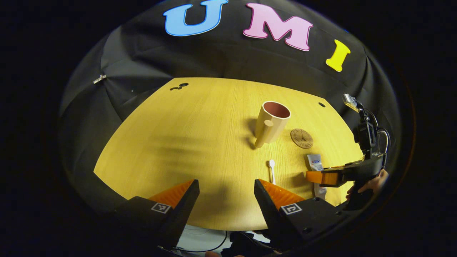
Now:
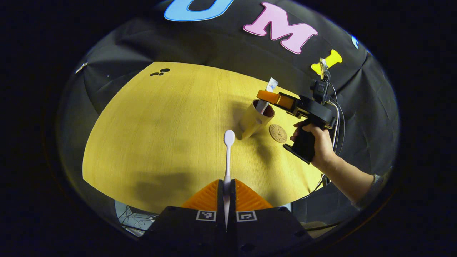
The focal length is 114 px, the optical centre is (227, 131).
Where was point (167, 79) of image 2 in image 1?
[185, 92]
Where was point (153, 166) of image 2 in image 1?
[159, 170]
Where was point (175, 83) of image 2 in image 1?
[192, 96]
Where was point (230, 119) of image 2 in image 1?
[246, 128]
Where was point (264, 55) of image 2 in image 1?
[275, 59]
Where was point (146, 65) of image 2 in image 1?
[167, 81]
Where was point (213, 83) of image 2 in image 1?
[230, 93]
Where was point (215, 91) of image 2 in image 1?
[231, 101]
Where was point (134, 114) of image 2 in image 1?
[151, 123]
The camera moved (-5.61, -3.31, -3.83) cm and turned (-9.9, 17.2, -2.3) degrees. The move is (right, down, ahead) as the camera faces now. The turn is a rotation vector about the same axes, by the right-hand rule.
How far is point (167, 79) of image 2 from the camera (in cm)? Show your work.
Match in image 1: (185, 92)
Lens distortion: too large to triangulate
Depth by eye ≈ 40.8 cm
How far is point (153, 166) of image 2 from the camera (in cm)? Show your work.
Match in image 1: (159, 170)
Lens distortion: too large to triangulate
Depth by eye ≈ 22.4 cm
